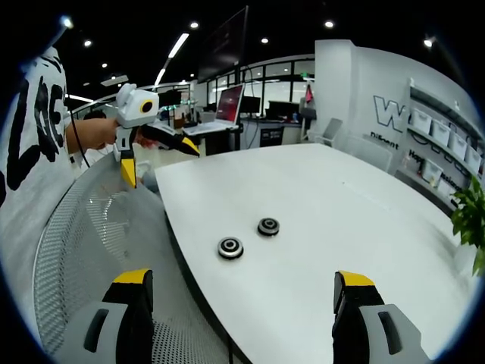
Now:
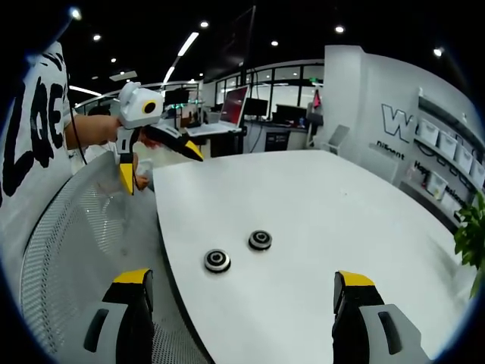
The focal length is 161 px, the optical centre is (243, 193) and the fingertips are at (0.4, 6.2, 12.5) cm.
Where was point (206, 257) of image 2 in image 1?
[220, 244]
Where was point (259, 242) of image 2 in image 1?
[268, 228]
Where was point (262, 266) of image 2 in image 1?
[272, 252]
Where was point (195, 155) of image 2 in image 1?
[193, 151]
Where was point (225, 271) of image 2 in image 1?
[238, 257]
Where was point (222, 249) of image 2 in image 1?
[234, 237]
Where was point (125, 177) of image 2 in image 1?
[127, 171]
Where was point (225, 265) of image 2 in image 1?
[238, 251]
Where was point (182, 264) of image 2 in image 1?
[195, 253]
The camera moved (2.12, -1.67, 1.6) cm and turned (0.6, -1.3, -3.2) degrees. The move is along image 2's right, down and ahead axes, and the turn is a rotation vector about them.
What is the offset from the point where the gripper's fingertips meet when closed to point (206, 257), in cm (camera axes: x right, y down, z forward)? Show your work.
In image 1: (220, 244)
Lens distortion: too large to triangulate
Depth ≈ 24.0 cm
Right of the camera ≈ -6.0 cm
Down from the camera ≈ 10.3 cm
From the fingertips = (right, down, depth) - fingertips = (-6.0, 10.3, 24.0) - (0.4, 6.2, 12.5) = (-6.4, 4.1, 11.5) cm
Would closing now pinch that exact spot? no
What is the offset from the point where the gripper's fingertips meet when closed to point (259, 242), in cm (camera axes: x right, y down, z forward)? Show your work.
In image 1: (268, 228)
Lens distortion: small
With the camera's turn undone = (268, 228) rotated by (-0.6, 1.3, 3.2) degrees = (270, 231)
Shift in x = 270 - 259 = 11 px
Pixels from centre = 270 - 243 = 27 px
Depth = (focal length × move right - pixels from centre × move ahead) / shift = (161 × 2.12 - 27 × 1.6) / 11 = (341.32 - 43.2) / 11 = 298.12 / 11 = 27.1 cm
Right of the camera ≈ 2.8 cm
Down from the camera ≈ 8.5 cm
From the fingertips = (right, down, depth) - fingertips = (2.8, 8.5, 27.1) - (0.4, 6.2, 12.5) = (2.4, 2.3, 14.6) cm
Would closing now pinch that exact spot? no
